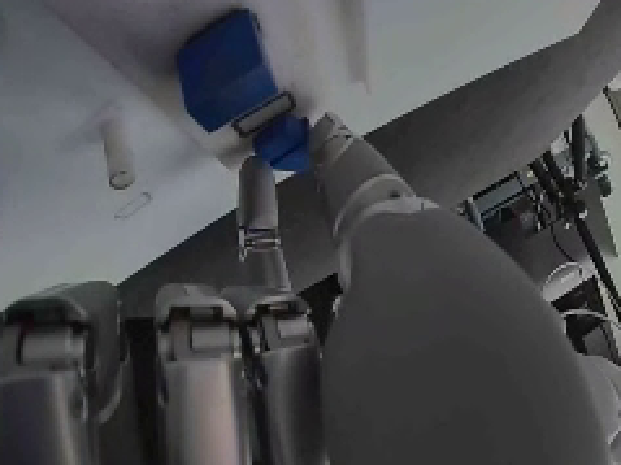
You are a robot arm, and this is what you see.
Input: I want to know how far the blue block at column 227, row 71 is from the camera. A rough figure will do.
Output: 0.08 m
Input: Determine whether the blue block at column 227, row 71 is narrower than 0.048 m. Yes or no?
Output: yes
